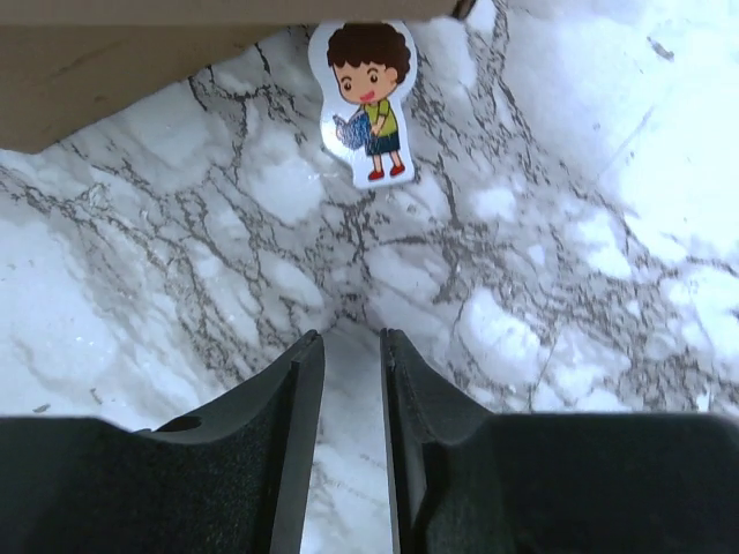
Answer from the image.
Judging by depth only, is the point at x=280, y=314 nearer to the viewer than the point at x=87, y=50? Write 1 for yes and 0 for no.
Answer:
0
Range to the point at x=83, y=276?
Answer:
Roughly 0.150 m from the viewpoint.
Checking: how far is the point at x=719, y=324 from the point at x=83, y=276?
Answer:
The distance is about 0.225 m.
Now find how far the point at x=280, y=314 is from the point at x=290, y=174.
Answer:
roughly 0.047 m
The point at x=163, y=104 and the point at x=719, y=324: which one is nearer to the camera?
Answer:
The point at x=163, y=104 is nearer.
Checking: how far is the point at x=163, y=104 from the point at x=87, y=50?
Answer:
~0.046 m
